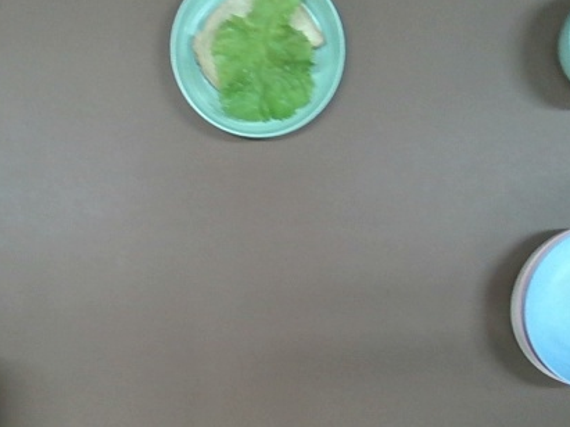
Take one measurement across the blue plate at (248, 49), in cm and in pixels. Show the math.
Real span ≈ 20.0 cm
Opposite edges: (171, 49), (344, 49)
Span in the image = 344 − 171 = 173 px
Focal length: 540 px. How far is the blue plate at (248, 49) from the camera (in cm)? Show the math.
Distance = focal length × real span ÷ span in the image = 540 × 20.0 ÷ 173 = 62.4 cm
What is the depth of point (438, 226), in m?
0.66
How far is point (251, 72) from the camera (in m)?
0.61
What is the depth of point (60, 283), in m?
0.66
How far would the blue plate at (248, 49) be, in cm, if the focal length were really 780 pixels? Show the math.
Distance = focal length × real span ÷ span in the image = 780 × 20.0 ÷ 173 = 90.2 cm
